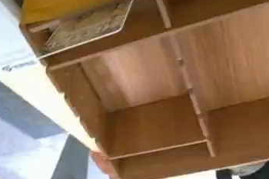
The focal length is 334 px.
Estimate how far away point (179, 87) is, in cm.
31.7
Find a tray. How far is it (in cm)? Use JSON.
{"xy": [204, 62], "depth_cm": 29.9}
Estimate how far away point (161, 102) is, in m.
0.326
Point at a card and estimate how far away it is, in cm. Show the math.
Pixel: (88, 25)
Edge pixels: (46, 41), (128, 13)
Size in the image = sqrt((128 - 46)**2 + (41 - 13)**2) = 87 px
Real size ~ 5.4 cm
Depth = focal length * real size / size in the image = 334 * 5.4 / 87 = 20.7 cm
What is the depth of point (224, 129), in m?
0.319
